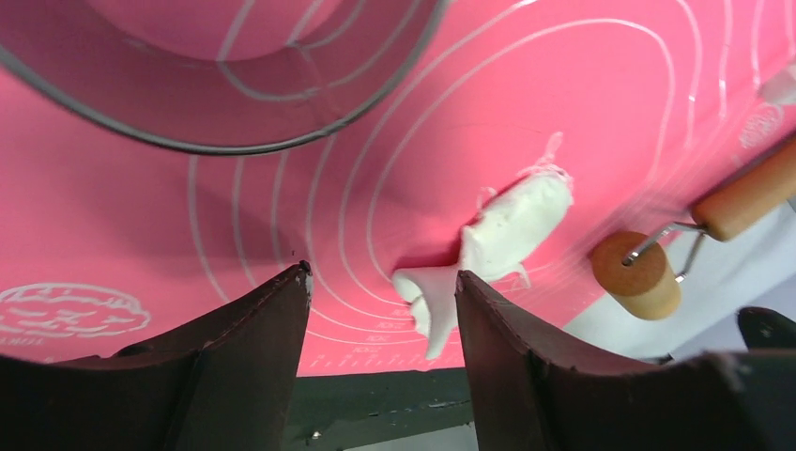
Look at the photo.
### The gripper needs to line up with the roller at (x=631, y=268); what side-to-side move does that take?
Right: 14.2 cm.

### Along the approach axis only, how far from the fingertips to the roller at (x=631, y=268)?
~5.2 cm.

